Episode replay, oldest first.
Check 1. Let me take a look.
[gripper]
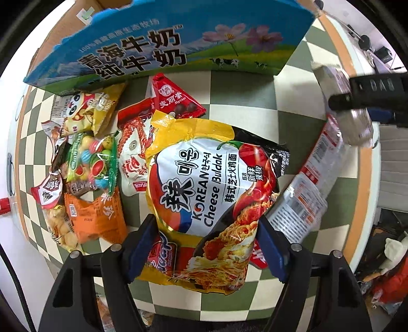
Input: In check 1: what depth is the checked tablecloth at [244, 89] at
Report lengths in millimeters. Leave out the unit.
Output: 152
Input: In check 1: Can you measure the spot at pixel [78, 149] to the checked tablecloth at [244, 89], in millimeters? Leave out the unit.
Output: 203
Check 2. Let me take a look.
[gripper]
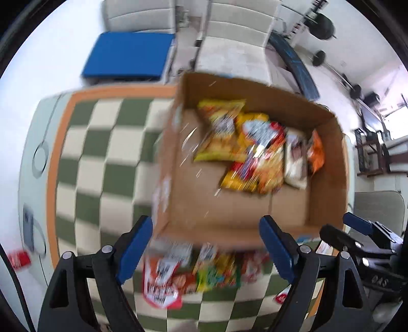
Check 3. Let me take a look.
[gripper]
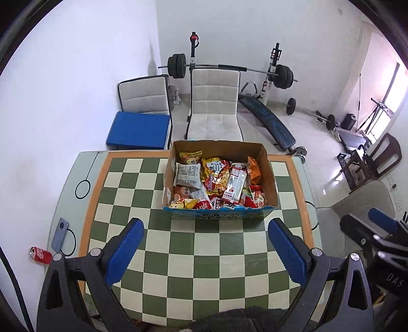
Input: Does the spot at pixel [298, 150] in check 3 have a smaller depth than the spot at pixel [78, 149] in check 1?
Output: no
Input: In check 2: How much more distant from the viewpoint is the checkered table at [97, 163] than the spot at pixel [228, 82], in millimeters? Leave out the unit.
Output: 63
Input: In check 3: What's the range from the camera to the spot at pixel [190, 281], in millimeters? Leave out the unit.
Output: 389
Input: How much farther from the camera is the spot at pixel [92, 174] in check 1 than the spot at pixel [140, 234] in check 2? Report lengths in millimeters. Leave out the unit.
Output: 47
